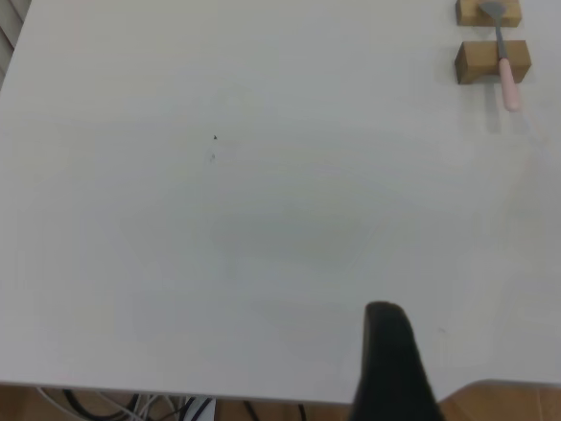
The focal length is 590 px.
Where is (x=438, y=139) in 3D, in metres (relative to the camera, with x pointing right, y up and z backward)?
(0.146, 0.066, -0.542)

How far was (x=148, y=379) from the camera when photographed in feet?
1.493

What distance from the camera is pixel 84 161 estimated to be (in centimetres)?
54.3

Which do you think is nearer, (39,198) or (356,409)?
(356,409)

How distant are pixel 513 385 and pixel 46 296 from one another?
0.376 m

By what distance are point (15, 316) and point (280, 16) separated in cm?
38.3

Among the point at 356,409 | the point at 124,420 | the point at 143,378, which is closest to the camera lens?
the point at 356,409

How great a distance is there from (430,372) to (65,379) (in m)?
0.280

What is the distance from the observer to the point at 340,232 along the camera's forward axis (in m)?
0.503

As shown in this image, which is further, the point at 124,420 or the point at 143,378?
the point at 124,420

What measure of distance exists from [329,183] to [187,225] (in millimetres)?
131

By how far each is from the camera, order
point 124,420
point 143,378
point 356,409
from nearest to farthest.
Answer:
point 356,409 → point 143,378 → point 124,420

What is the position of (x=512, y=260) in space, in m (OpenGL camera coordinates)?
(0.192, -0.041, -0.488)

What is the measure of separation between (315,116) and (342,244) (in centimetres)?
13.4

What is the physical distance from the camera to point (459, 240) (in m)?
0.497

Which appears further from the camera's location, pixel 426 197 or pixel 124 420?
pixel 124 420

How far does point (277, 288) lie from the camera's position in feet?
1.585

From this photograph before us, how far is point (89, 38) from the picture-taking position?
609 millimetres

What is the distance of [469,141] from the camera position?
54.0cm

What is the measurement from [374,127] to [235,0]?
21.3cm

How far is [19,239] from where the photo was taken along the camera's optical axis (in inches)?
20.05

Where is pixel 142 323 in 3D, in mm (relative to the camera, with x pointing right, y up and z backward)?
(-111, -91, -473)

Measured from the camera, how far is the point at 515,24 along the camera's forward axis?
0.594m
